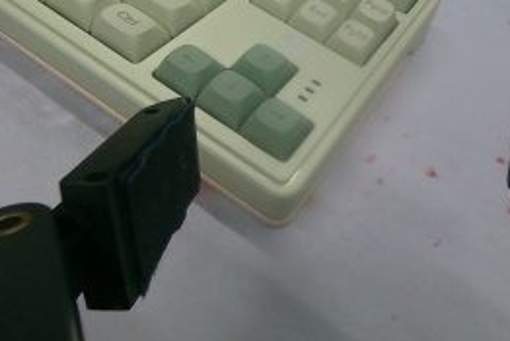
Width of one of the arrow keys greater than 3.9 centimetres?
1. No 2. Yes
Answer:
1
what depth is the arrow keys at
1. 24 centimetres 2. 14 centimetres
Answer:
2
